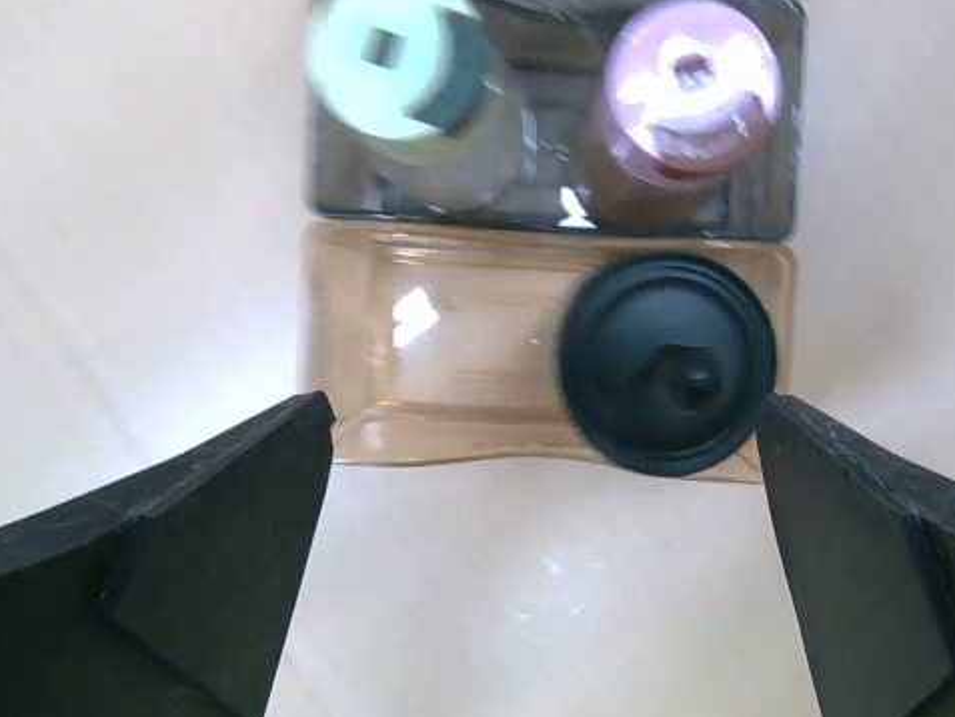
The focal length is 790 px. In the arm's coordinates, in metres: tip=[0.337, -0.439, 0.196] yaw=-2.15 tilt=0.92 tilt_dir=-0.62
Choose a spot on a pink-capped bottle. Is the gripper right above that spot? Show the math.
Pink-capped bottle: pixel (685, 111)
Where the gripper would land: (543, 374)
Error right in the picture ≈ 0.039 m
Error up in the picture ≈ 0.076 m
Picture right, in the arm's axes = (cos(yaw), sin(yaw)) = (cos(-2.15), sin(-2.15)) = (-0.547, -0.837)
Picture up, in the arm's axes = (-sin(yaw), cos(yaw)) = (0.837, -0.547)
Move = error right × picture right + error up × picture up = 0.039 × (-0.547, -0.837) + 0.076 × (0.837, -0.547) = (0.042, -0.074) m
New position = tip + move = (0.337, -0.439) + (0.042, -0.074) = (0.379, -0.513) m
Length of the move = √(0.042² + (-0.074)²) = 0.085 m
Lined up (within 0.02 m)? 0.085 ≥ 0.02, so no
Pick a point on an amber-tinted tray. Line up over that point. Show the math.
Amber-tinted tray: pixel (433, 321)
Where the gripper would land: (543, 374)
Error right in the picture ≈ -0.045 m
Error up in the picture ≈ 0.023 m
Picture right, in the arm's axes = (cos(yaw), sin(yaw)) = (cos(-2.15), sin(-2.15)) = (-0.547, -0.837)
Picture up, in the arm's axes = (-sin(yaw), cos(yaw)) = (0.837, -0.547)
Move = error right × picture right + error up × picture up = -0.045 × (-0.547, -0.837) + 0.023 × (0.837, -0.547) = (0.044, 0.025) m
New position = tip + move = (0.337, -0.439) + (0.044, 0.025) = (0.381, -0.414) m
Length of the move = √(0.044² + 0.025²) = 0.051 m
Already lined up (within 0.02 m)? 0.051 ≥ 0.02, so no
